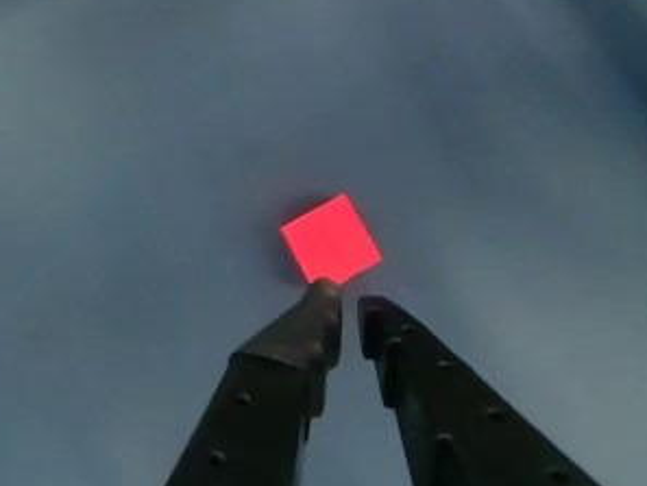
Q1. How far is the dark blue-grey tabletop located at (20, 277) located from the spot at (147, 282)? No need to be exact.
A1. 5cm

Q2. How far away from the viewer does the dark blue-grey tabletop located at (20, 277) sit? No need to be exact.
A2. 19cm

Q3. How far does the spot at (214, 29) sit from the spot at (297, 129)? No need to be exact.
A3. 5cm

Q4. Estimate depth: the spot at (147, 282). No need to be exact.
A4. 19cm

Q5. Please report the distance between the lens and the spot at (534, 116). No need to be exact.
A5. 21cm

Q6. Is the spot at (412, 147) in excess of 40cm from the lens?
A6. no

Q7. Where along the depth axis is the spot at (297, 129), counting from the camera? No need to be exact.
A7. 20cm

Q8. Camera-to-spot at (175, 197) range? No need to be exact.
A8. 19cm

